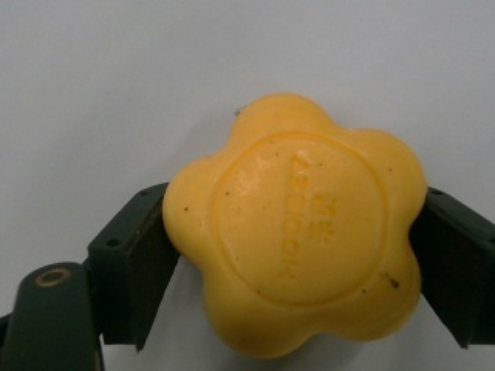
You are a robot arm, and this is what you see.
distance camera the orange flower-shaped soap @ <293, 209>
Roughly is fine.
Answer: 6 cm
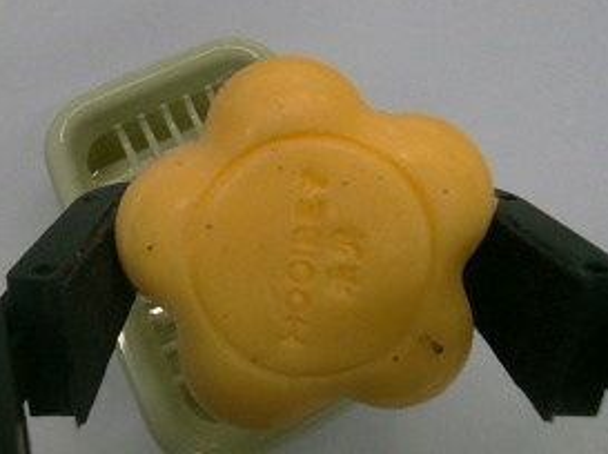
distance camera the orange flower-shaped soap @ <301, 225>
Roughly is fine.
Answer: 7 cm
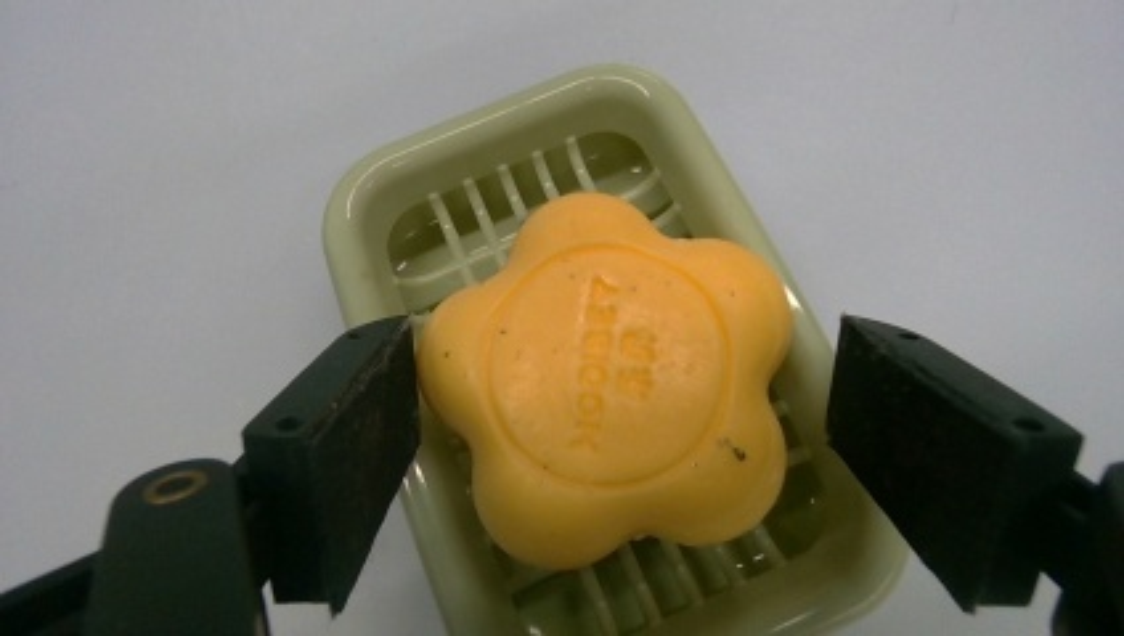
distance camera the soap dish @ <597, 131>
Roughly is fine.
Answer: 14 cm
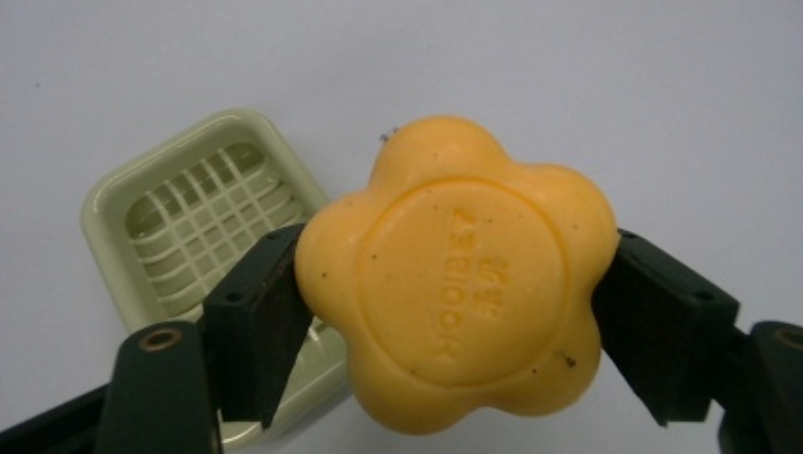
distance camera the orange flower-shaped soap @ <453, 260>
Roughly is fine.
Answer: 7 cm
